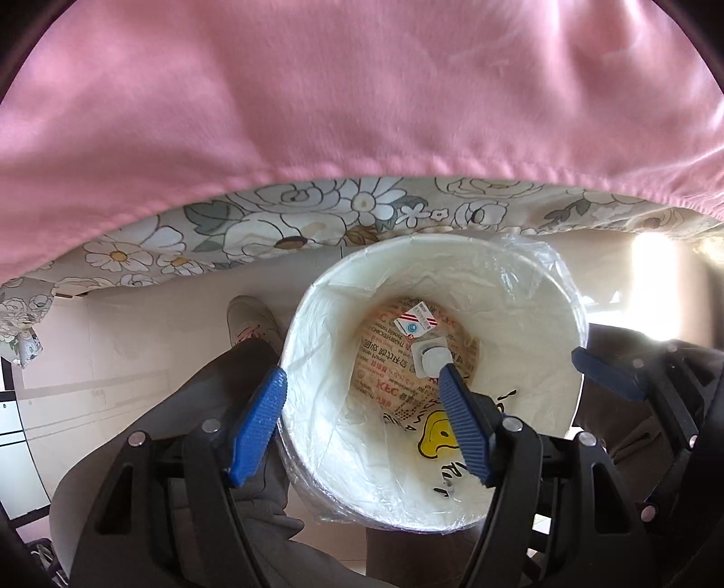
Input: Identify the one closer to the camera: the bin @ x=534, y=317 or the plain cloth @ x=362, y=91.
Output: The plain cloth is closest.
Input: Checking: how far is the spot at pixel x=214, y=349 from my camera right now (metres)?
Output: I'd estimate 0.491 metres.
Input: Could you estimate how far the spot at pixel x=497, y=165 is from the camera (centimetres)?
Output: I'd say 9.0 centimetres.
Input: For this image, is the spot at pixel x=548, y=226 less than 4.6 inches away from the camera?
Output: No.
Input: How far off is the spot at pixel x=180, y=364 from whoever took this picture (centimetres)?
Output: Approximately 49.5 centimetres.
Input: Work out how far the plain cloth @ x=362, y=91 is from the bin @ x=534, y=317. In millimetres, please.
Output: roughly 246 millimetres
